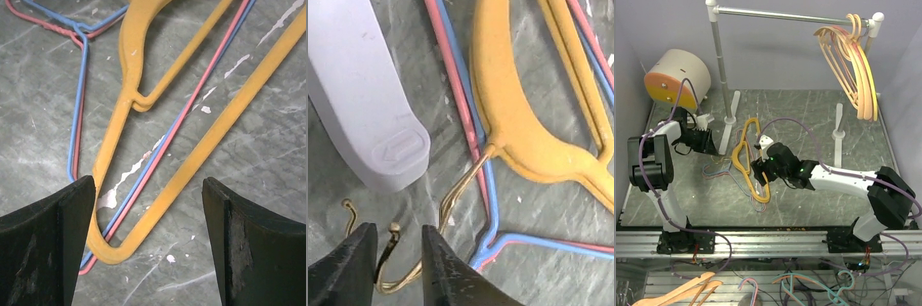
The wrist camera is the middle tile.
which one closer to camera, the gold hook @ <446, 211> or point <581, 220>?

gold hook @ <446, 211>

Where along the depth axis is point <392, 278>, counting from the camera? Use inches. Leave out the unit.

7.4

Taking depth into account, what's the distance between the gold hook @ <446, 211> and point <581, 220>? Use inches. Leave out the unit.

4.8

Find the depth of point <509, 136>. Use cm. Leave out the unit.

18.4

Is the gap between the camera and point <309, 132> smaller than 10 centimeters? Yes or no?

No

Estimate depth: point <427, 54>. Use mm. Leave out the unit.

180

